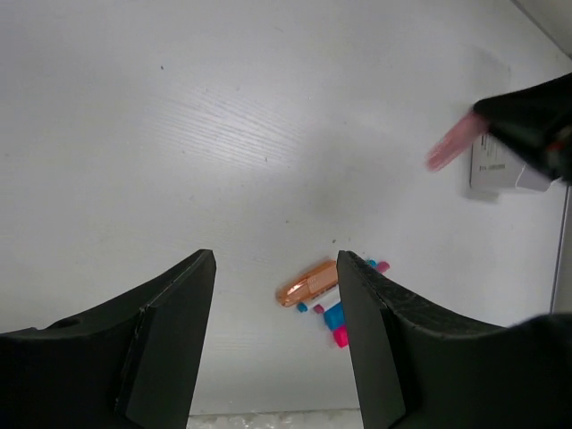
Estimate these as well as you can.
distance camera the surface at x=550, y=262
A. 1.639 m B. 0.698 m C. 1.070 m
B
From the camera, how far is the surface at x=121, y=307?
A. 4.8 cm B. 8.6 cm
B
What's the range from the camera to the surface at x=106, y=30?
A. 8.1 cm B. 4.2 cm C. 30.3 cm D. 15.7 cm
C
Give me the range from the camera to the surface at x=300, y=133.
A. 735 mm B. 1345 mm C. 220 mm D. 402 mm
D
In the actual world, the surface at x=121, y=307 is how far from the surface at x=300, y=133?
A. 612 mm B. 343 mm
B
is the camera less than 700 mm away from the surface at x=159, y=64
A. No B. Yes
B
